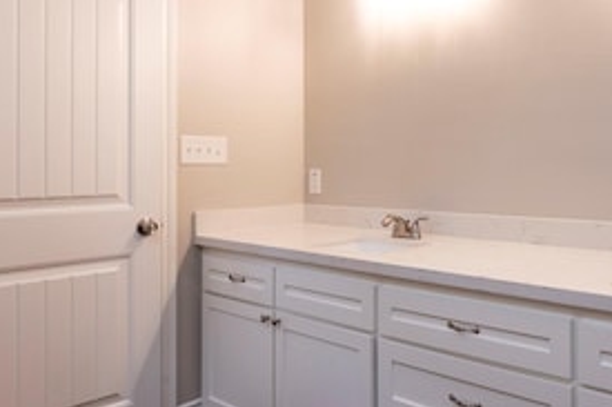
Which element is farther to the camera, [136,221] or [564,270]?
[136,221]

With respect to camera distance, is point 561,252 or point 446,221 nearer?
point 561,252

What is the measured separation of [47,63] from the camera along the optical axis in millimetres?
2298

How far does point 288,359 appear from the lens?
7.45 feet

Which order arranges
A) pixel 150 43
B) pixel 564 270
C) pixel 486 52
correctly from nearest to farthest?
pixel 564 270 → pixel 486 52 → pixel 150 43

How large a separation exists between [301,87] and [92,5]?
40.9 inches

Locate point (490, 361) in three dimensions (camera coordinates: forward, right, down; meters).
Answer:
(1.56, 0.52, 0.44)

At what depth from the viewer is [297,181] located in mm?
3042

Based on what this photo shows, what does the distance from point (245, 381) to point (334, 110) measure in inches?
49.5

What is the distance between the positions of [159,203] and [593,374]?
6.14 ft

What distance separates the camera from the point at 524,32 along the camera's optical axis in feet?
6.40

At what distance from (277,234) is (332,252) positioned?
1.82 feet

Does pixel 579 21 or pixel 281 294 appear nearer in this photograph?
pixel 579 21

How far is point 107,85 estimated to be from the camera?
2.44m

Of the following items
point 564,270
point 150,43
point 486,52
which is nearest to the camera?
point 564,270

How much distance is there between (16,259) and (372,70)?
1524 millimetres

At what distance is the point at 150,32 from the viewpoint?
251 centimetres

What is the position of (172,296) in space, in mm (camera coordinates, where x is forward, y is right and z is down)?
(2705, -515, 370)

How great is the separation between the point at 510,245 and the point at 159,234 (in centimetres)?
147

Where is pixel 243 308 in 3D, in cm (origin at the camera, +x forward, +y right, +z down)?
(248, -21, 40)

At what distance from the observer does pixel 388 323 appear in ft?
6.04

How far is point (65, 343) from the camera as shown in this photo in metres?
2.46

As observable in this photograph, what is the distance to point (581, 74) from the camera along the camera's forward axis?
179 cm
